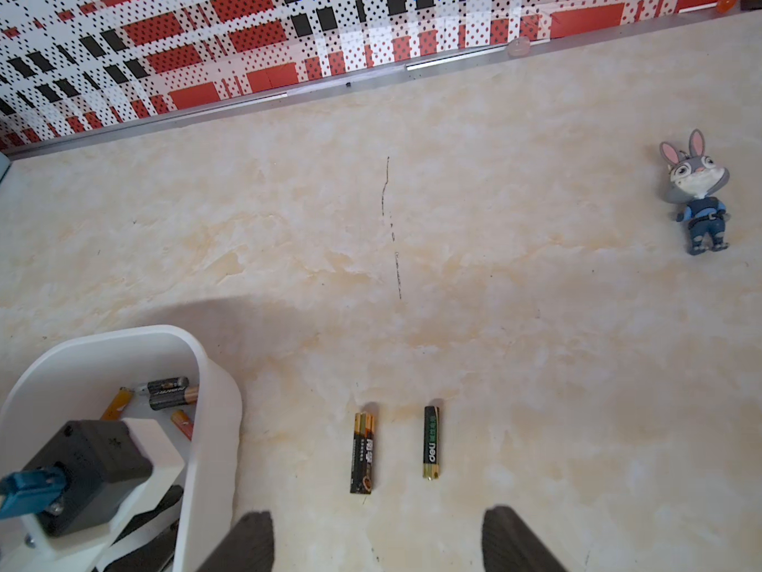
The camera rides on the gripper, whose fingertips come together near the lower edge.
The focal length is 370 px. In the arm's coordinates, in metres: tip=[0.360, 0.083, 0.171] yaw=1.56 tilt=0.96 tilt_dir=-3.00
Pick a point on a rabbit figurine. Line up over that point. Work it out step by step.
Rabbit figurine: pixel (699, 178)
Spot straight below the gripper: (429, 539)
Offset right in the image ≈ 0.201 m
Offset up in the image ≈ 0.207 m
Image right, in the arm's axes = (cos(yaw), sin(yaw)) = (cos(1.56), sin(1.56)) = (0.011, 1.000)
Image up, in the arm's axes = (-sin(yaw), cos(yaw)) = (-1.000, 0.011)
Move = offset right × image right + offset up × image up = 0.201 × (0.011, 1.000) + 0.207 × (-1.000, 0.011) = (-0.205, 0.203) m
Target = tip + move = (0.360, 0.083) + (-0.205, 0.203) = (0.155, 0.286) m
Distance to move = √((-0.205)² + 0.203²) = 0.289 m
Lined up to begin with (within 0.02 m)? 0.289 ≥ 0.02, so no
